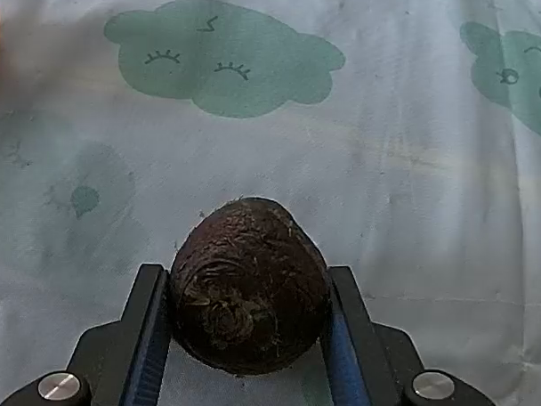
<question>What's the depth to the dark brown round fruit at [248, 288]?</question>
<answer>Approximately 10.2 cm.</answer>
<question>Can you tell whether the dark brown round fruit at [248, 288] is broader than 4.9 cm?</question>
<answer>No.</answer>
